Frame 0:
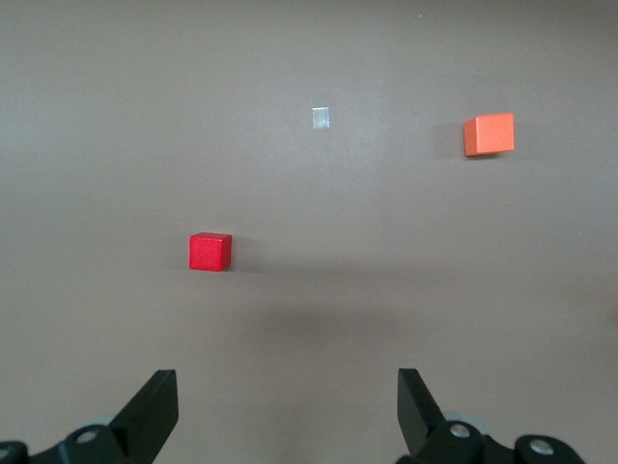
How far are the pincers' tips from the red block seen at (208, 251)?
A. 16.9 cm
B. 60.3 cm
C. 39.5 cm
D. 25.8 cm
C. 39.5 cm
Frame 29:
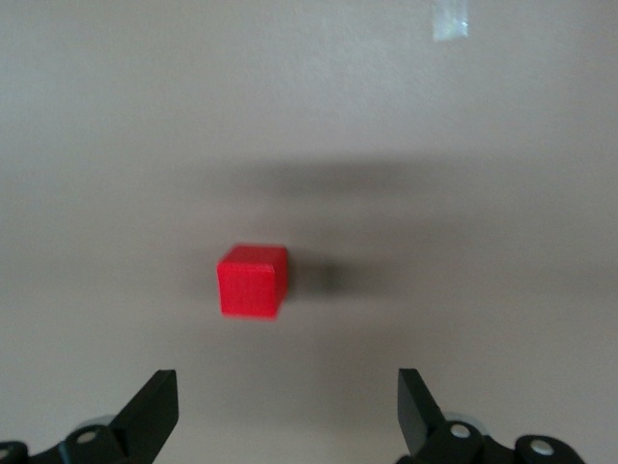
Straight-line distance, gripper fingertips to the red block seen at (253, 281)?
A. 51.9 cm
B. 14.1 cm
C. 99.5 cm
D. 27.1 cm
B. 14.1 cm
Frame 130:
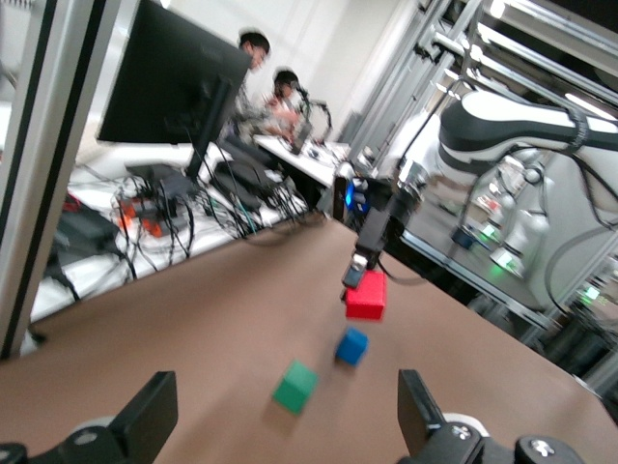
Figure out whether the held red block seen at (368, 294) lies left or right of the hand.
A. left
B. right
B. right
